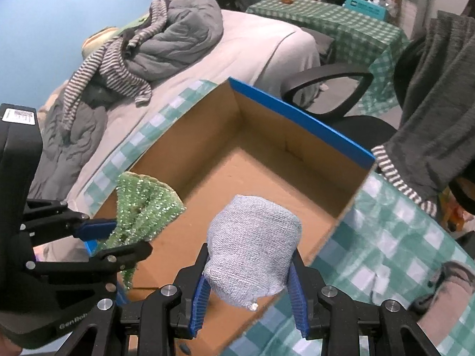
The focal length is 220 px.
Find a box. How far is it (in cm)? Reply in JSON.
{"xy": [242, 142], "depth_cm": 35.7}
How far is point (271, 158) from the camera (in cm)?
33.5
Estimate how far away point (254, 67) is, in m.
0.817
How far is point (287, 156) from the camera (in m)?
0.331
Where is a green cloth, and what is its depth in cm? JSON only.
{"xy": [367, 41], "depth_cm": 91.6}
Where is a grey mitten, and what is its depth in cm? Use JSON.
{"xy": [254, 237], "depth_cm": 9.8}
